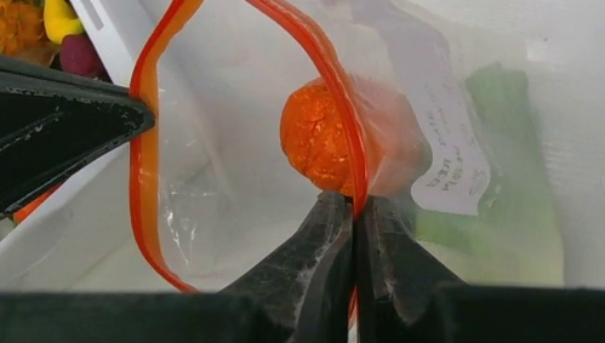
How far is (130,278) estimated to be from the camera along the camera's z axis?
53.5 cm

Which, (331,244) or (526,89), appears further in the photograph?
(526,89)

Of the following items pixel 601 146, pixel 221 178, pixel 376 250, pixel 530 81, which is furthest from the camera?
pixel 221 178

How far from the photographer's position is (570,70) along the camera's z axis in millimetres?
375

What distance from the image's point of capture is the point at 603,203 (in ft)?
1.171

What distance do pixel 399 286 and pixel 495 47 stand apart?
37.0 cm

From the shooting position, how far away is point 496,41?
0.402 m

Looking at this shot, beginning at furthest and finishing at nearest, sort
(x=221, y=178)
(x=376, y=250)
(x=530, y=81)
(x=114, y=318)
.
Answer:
1. (x=221, y=178)
2. (x=530, y=81)
3. (x=376, y=250)
4. (x=114, y=318)

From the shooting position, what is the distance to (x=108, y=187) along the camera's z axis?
0.407 m

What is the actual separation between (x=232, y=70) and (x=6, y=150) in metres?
0.243

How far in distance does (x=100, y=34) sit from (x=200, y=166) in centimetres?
13.4

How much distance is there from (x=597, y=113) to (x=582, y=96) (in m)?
0.017

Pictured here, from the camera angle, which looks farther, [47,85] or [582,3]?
[582,3]

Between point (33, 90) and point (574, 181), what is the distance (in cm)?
34.4

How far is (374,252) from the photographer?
0.101 metres

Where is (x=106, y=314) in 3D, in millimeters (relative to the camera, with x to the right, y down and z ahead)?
(-12, 9, 36)

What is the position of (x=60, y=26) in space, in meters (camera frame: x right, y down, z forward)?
(-0.238, -0.145, 0.536)

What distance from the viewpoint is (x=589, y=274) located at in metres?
0.357

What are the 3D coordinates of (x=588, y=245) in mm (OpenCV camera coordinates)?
(206, 54, 359)

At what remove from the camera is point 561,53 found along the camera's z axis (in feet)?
1.242

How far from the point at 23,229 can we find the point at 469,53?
14.04 inches

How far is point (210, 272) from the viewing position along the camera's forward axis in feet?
1.513

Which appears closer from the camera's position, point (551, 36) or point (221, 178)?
point (551, 36)
